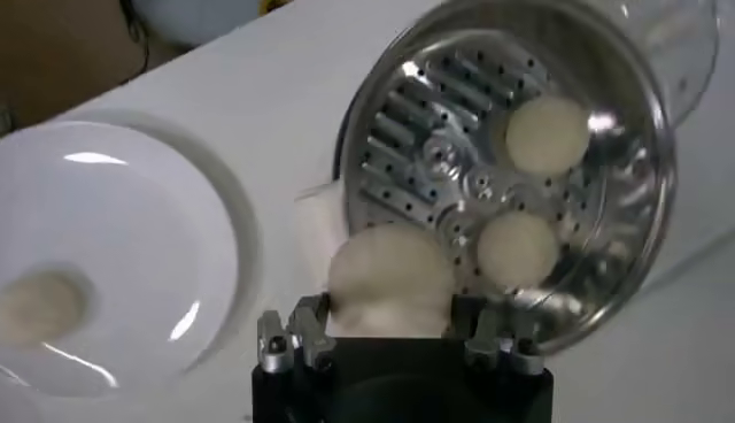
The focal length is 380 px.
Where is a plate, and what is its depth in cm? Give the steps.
Position in the image: (116, 217)
Endpoints: (119, 128), (119, 390)
Size in the image = 390 - 128 = 262 px
Real size ≈ 31.6 cm
Distance = focal length × real size / size in the image = 380 × 31.6 / 262 = 45.8 cm
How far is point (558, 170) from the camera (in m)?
0.371
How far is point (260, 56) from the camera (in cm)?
46.7
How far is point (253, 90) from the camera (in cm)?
46.8
